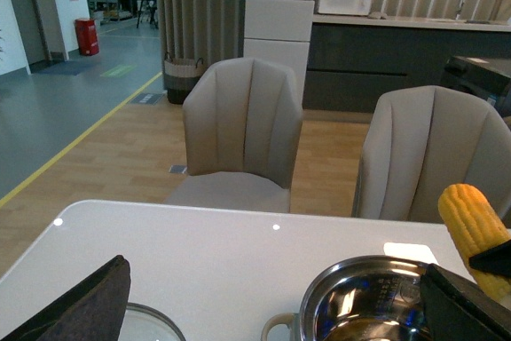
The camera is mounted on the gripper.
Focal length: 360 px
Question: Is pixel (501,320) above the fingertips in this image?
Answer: Nope.

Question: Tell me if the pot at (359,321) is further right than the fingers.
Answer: Yep.

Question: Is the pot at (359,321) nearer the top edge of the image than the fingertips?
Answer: Nope.

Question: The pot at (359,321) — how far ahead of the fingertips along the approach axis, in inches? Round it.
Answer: 9

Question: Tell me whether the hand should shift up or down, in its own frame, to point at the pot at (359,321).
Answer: down

